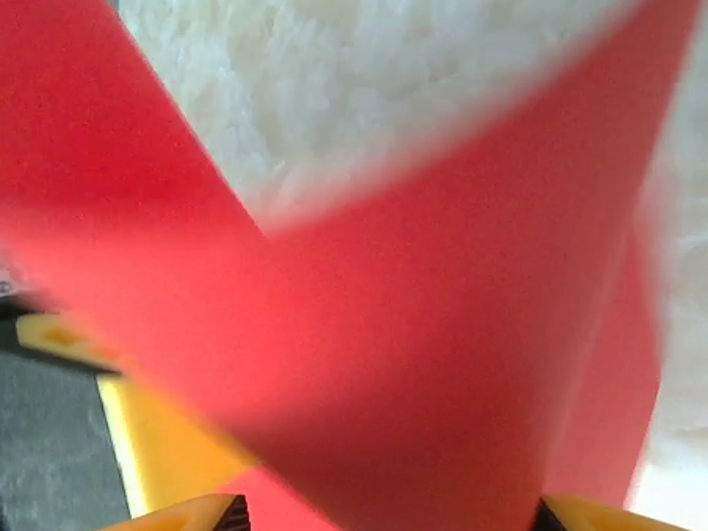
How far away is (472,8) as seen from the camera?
288mm

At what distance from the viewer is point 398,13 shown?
32.9 centimetres

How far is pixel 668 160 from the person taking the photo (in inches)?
8.43

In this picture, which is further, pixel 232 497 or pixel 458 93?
pixel 458 93

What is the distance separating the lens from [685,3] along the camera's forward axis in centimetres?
21.1

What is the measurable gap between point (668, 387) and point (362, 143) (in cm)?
20.8

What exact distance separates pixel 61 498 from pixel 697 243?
20.2cm

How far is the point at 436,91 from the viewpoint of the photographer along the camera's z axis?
0.306m

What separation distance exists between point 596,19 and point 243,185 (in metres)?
0.285

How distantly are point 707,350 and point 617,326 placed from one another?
0.030 metres

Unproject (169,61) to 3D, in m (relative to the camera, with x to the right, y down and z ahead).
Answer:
(-0.167, -0.185, 0.577)

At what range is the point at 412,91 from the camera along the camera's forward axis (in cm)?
32.0

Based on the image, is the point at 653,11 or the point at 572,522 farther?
the point at 653,11

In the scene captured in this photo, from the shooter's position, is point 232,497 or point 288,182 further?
point 288,182

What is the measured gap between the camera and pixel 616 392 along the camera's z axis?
0.700 ft

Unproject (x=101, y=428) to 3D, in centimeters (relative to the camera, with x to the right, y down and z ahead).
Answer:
(-5.1, 3.3, 12.4)

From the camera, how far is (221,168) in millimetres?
488

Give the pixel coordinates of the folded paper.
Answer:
(401, 331)
